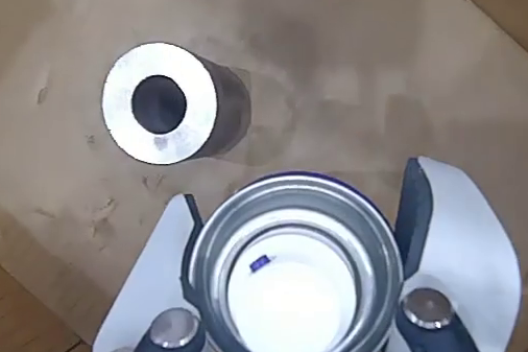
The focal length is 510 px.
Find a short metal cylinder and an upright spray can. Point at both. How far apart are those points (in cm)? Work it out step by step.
Short metal cylinder: pixel (171, 115), depth ≈ 16.8 cm
Upright spray can: pixel (291, 283), depth ≈ 9.2 cm
Gap across the image ≈ 5.9 cm
Depth gap = 16.8 − 9.2 = 7.6 cm
Straight-line distance = √(gap across the image² + depth gap²) = √(5.9² + 7.6²) = 9.6 cm
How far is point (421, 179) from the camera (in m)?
0.113
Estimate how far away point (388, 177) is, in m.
0.206
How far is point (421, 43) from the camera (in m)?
0.199
